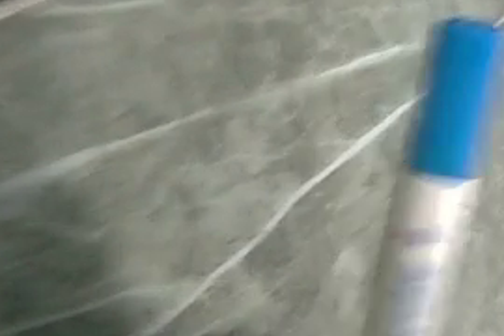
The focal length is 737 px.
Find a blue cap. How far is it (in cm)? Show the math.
Pixel: (456, 99)
Edge pixels: (440, 176), (475, 22)
Size in pixels = sqrt((475 - 440)^2 + (176 - 22)^2) = 158 px
True size ≈ 3.2 cm
Distance from the camera = focal length * true size / size in pixels = 737 * 3.2 / 158 = 14.9 cm
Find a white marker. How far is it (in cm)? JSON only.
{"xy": [406, 308], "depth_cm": 18.2}
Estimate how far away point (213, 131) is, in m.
0.11
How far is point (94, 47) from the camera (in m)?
0.09
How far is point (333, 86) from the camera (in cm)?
12.6
